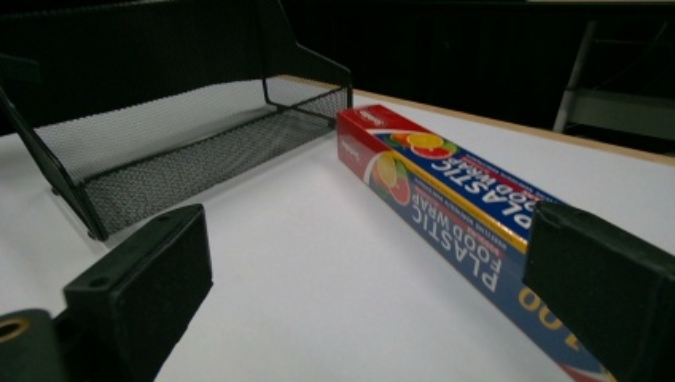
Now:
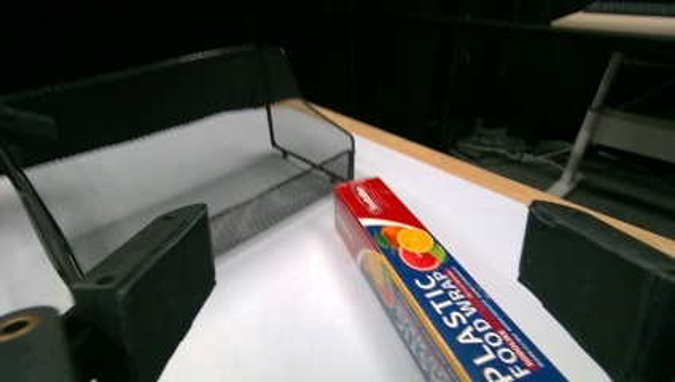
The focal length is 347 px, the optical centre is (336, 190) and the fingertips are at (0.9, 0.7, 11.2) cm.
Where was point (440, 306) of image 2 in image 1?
[460, 179]
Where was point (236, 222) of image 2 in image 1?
[234, 151]
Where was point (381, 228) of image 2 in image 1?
[389, 135]
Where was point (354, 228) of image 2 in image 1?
[361, 142]
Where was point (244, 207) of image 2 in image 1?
[240, 137]
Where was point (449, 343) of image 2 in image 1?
[475, 202]
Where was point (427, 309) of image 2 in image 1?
[448, 183]
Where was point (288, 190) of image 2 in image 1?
[285, 124]
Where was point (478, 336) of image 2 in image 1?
[502, 196]
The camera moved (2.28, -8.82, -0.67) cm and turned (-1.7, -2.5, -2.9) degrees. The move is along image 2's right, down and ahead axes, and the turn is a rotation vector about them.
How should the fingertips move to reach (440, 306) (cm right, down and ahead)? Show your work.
Match in image 1: (460, 179)
Lens distortion: small
Corrected for the turn = (460, 179) rotated by (1.7, 2.5, 2.9) degrees = (478, 175)
Shift in y = 175 - 306 = -131 px
Pixels from centre = 175 - 190 = -15 px
Depth = (focal length * move down - pixels from centre * move ahead) / shift = (347 * (-8.82) - (-15) * (-0.67)) / (-131) = (-3060.54 - 10.05) / (-131) = -3070.59 / (-131) = 23.4 cm
Right of the camera = (x - centre x) * depth / focal length = (440 - 336) * 23.4 / 347 = 7.0 cm
Down from the camera = (y - centre y) * depth / focal length = (306 - 190) * 23.4 / 347 = 7.8 cm
From the fingertips = (right, down, depth) - fingertips = (7.0, 7.8, 23.4) - (0.9, 0.7, 11.2) = (6.1, 7.1, 12.2) cm
Between the fingers? no
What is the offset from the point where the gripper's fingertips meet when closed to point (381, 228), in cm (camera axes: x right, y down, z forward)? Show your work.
Match in image 1: (389, 135)
Lens distortion: small
Corrected for the turn = (389, 135) rotated by (1.7, 2.5, 2.9) degrees = (408, 127)
Shift in y = 127 - 228 = -101 px
Pixels from centre = 127 - 190 = -63 px
Depth = (focal length * move down - pixels from centre * move ahead) / shift = (347 * (-8.82) - (-63) * (-0.67)) / (-101) = (-3060.54 - 42.21) / (-101) = -3102.75 / (-101) = 30.7 cm
Right of the camera = (x - centre x) * depth / focal length = (381 - 336) * 30.7 / 347 = 4.0 cm
Down from the camera = (y - centre y) * depth / focal length = (228 - 190) * 30.7 / 347 = 3.4 cm
From the fingertips = (right, down, depth) - fingertips = (4.0, 3.4, 30.7) - (0.9, 0.7, 11.2) = (3.1, 2.7, 19.5) cm
Between the fingers? no
